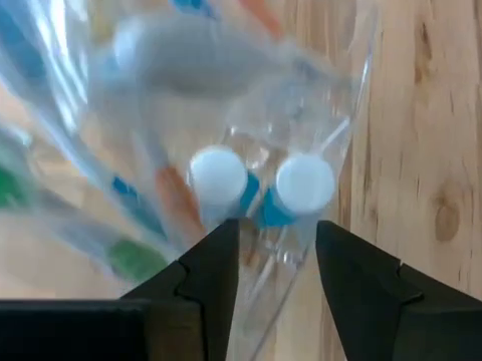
Q: After going 0.82 centimeters forward, am I still short of the white cap at 304,179? (yes/no)
A: yes
Q: For alignment with the white cap at 304,179, is a rightward move of the end effector required? (yes/no)
A: yes
Q: In the wrist cam, what up/down offset separates the end effector's pointing axis from the white cap at 304,179? Answer in a sentence.
A: I'd say 1.5 centimeters up.
